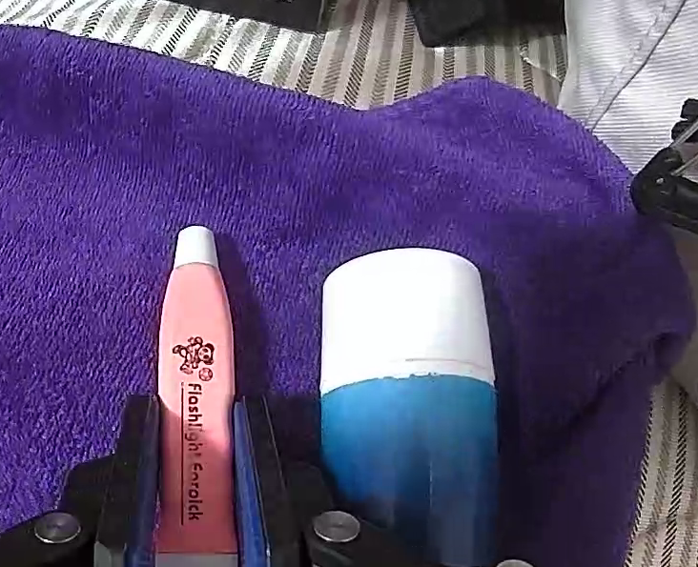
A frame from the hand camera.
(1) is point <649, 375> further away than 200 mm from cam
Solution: no
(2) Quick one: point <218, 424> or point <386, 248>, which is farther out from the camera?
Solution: point <386, 248>
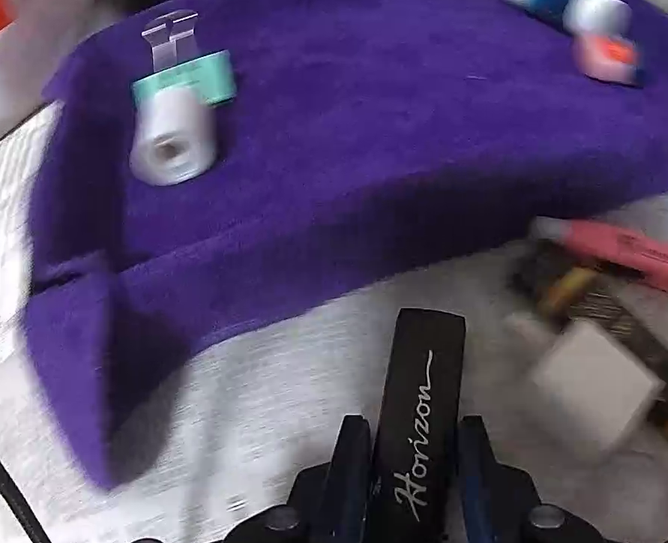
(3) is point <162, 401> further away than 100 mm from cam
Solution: yes
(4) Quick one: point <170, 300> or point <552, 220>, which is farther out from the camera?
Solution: point <552, 220>
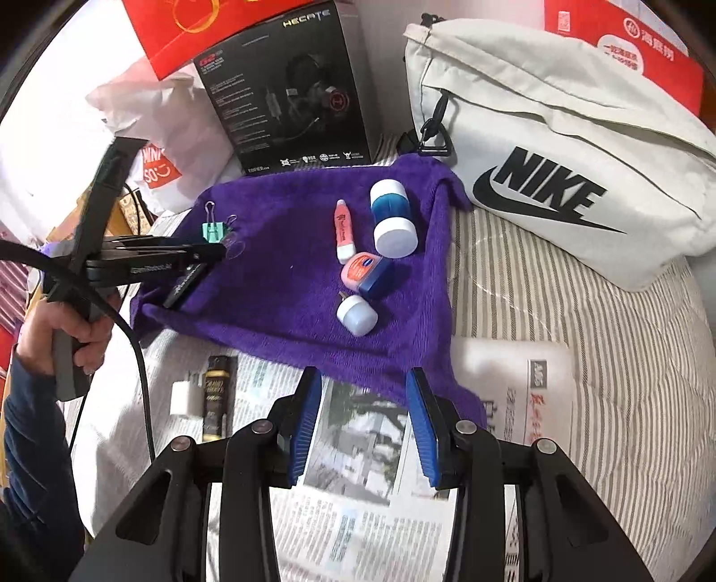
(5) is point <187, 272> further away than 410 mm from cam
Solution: no
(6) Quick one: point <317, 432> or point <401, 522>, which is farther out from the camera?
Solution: point <317, 432>
